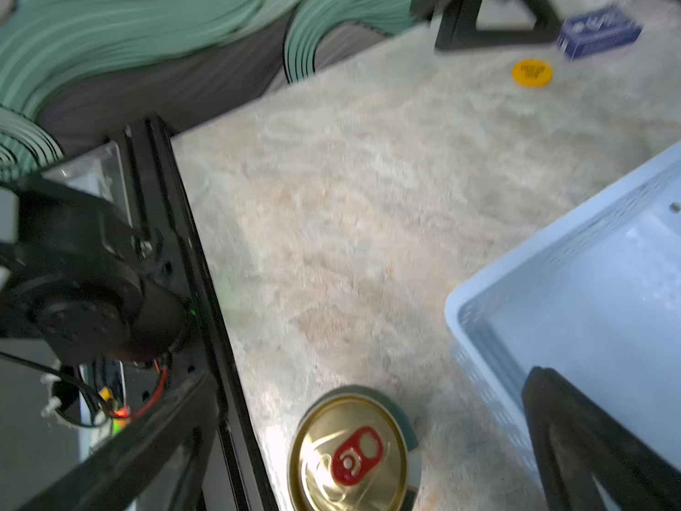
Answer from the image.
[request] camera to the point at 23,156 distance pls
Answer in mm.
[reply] 468mm
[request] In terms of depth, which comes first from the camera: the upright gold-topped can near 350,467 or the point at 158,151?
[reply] The upright gold-topped can near 350,467
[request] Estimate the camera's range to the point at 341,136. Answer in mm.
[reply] 434mm
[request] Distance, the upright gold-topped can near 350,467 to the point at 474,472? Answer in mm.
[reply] 111mm
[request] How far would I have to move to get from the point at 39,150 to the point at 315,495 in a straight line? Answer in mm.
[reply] 569mm
